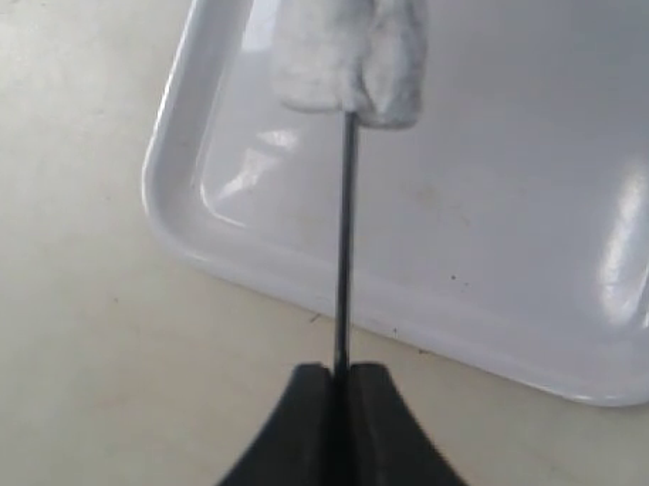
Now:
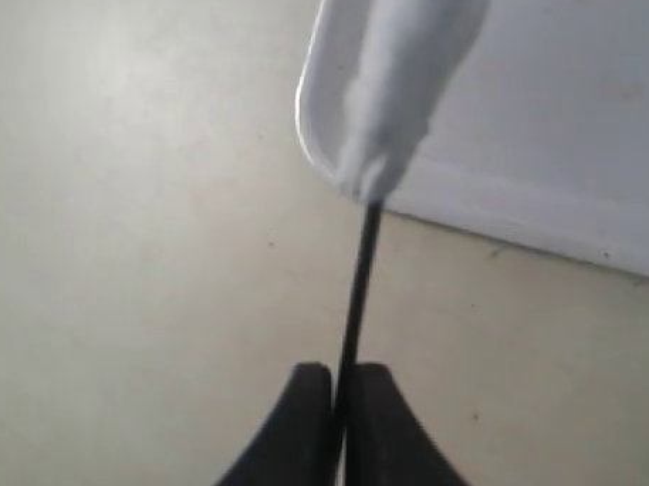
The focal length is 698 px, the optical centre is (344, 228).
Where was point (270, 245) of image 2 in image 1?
[114, 301]
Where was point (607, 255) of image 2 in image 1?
[397, 330]
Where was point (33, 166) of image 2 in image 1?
out of view
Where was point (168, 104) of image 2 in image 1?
[19, 159]
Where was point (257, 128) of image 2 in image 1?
[106, 191]
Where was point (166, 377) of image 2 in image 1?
[11, 419]
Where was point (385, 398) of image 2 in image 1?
on the gripper
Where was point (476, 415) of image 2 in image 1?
hidden
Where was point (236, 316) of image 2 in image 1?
[80, 365]
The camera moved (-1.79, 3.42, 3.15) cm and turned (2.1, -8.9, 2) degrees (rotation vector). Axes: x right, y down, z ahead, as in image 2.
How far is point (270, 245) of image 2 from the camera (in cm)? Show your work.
Match in image 1: (114, 301)
Lens distortion: small
Without the rotation = (114, 301) rotated by (-2.1, 8.9, -2) degrees = (231, 330)
Shift in y = 330 - 245 = 85 px
Pixels from centre = 330 - 228 = 102 px
Depth = (focal length * move down - pixels from centre * move ahead) / shift = (698 * 3.42 - 102 * 3.15) / 85 = (2387.16 - 321.3) / 85 = 2065.86 / 85 = 24.3 cm
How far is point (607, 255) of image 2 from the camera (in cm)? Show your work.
Match in image 1: (397, 330)
Lens distortion: small
Without the rotation = (397, 330) rotated by (-2.1, 8.9, -2) degrees = (513, 355)
Shift in y = 355 - 255 = 100 px
Pixels from centre = 355 - 228 = 127 px
Depth = (focal length * move down - pixels from centre * move ahead) / shift = (698 * 3.42 - 127 * 3.15) / 100 = (2387.16 - 400.05) / 100 = 1987.11 / 100 = 19.9 cm
